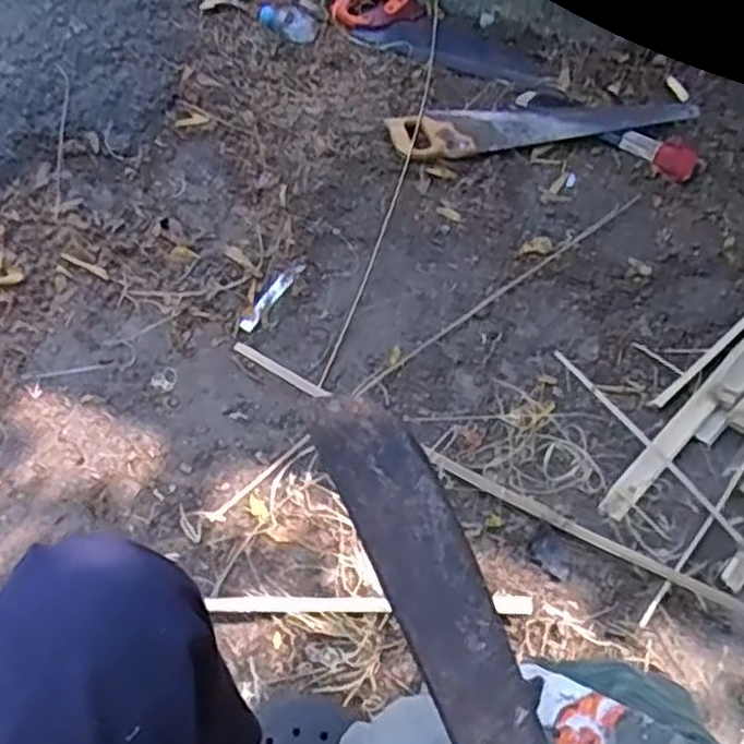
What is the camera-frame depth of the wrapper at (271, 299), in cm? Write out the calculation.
Edges: (297, 263), (241, 331)
Actual span across the line of sight ≈ 13.3 cm
Span in pixels = √((297 - 241)² + (331 - 263)²) = 88 px
Focal length ≈ 800 px
Distance = focal length × actual span / span in pixels = 800 × 13.3 / 88 = 120.9 cm
